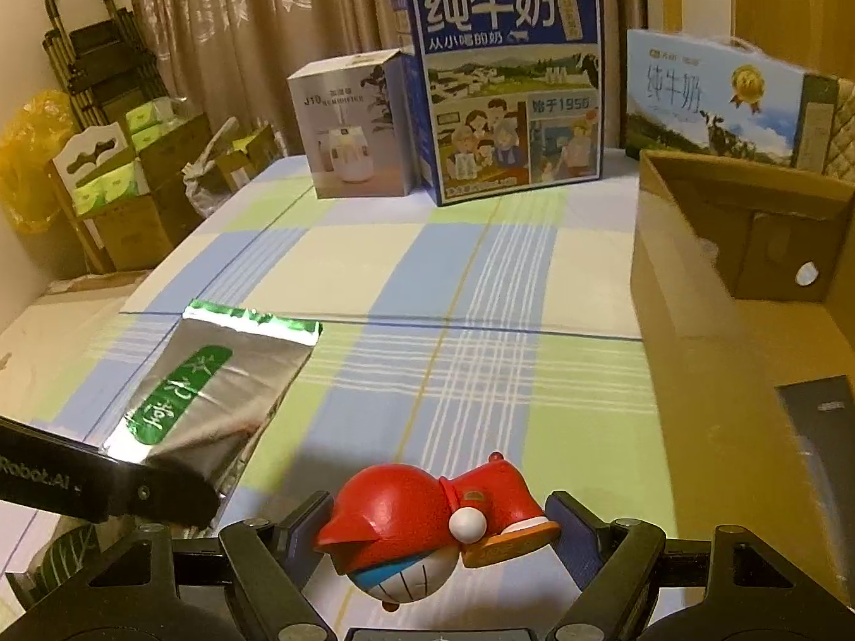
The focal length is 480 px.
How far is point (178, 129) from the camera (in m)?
1.06
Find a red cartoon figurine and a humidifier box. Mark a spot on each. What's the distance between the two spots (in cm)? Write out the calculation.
Red cartoon figurine: at (397, 529), depth ≈ 11.5 cm
Humidifier box: at (352, 98), depth ≈ 47.9 cm
Offset across the image ≈ 38.6 cm
Depth offset = 47.9 − 11.5 = 36.4 cm
Total distance = √(offset across the image² + depth offset²) = √(38.6² + 36.4²) = 53.1 cm
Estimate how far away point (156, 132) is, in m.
1.14
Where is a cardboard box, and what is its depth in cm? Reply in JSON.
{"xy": [720, 198], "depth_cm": 30.0}
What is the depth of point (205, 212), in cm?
111.0
